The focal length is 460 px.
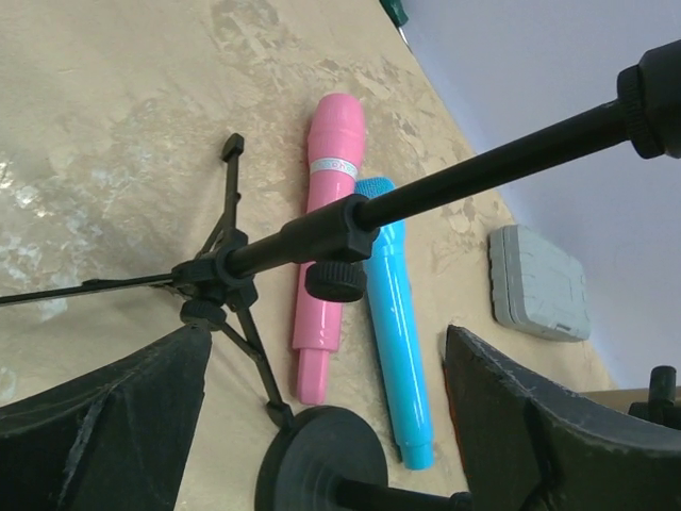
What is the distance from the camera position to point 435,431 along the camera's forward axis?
0.411 meters

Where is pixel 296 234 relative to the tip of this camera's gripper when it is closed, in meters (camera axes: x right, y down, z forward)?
(-0.013, -0.033, 0.027)

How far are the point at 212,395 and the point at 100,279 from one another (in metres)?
0.093

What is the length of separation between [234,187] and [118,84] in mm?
91

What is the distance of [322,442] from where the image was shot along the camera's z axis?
1.002 ft

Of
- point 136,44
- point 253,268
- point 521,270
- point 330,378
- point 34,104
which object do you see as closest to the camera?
point 253,268

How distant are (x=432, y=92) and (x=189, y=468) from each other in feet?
1.529

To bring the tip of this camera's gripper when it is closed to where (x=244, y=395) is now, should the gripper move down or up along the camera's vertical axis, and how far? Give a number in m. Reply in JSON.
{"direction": "down", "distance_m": 0.063}

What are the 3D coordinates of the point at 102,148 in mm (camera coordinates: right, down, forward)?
(-135, -60, 261)

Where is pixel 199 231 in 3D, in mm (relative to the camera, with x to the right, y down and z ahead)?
(-89, -15, 292)

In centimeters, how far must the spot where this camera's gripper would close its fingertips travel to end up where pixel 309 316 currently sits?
16.2

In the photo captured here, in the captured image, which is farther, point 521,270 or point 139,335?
point 521,270

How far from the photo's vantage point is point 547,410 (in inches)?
3.12

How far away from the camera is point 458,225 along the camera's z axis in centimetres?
51.6

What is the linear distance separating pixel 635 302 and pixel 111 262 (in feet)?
2.369

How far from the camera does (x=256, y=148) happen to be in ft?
1.109

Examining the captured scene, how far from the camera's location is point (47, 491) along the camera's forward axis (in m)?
0.068

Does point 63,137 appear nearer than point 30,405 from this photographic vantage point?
No

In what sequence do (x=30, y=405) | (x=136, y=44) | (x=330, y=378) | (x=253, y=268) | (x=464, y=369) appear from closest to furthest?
(x=30, y=405) → (x=464, y=369) → (x=253, y=268) → (x=136, y=44) → (x=330, y=378)

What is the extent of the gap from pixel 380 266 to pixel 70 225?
0.212m

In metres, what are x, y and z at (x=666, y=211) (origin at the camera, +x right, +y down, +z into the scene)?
(0.414, -0.056, 0.564)

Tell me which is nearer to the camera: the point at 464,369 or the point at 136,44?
the point at 464,369

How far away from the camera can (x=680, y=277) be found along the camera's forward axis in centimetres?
61.8

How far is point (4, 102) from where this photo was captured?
0.232m

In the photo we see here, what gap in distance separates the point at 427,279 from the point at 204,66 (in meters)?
0.272

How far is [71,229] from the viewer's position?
0.241m

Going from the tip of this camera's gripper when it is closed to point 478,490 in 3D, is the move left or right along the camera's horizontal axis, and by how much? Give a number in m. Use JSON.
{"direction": "right", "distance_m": 0.037}
